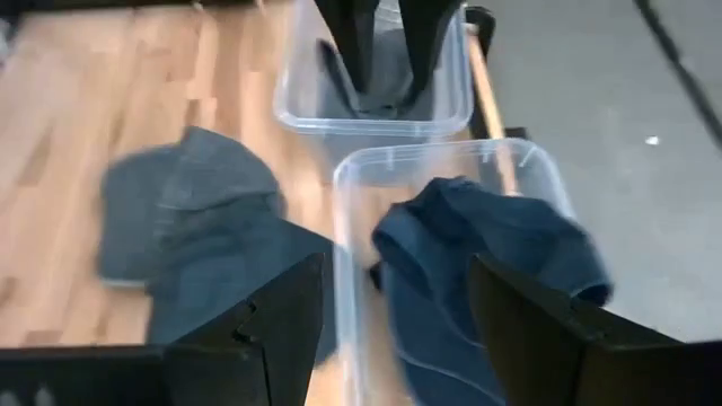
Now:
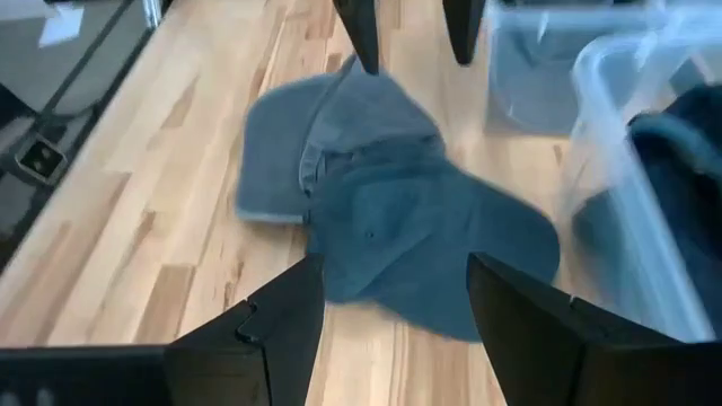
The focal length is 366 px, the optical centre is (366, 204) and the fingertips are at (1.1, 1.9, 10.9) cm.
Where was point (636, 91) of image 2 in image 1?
[396, 182]
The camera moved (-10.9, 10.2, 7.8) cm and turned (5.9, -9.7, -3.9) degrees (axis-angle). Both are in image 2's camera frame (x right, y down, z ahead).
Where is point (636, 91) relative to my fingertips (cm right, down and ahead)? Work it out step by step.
Match in image 1: (396, 182)
Lens distortion: small
Without the rotation = (396, 182) rotated by (-5.9, 9.7, 3.9) degrees = (460, 224)
Shift in x = 460 − 636 = -176 px
Pixels from centre = 460 − 366 = 94 px
Depth = (focal length × move right − pixels from centre × move ahead) ÷ shift = (366 × (-10.9) − 94 × 7.8) ÷ (-176) = (-3989.4 − 733.2) ÷ (-176) = -4722.6 ÷ (-176) = 26.8 cm
Right of the camera ≈ 20.1 cm
Down from the camera ≈ -8.4 cm
From the fingertips = (right, down, depth) − fingertips = (20.1, -8.4, 26.8) − (1.1, 1.9, 10.9) = (19.0, -10.3, 15.9) cm
Is that point where the fingertips would close? no
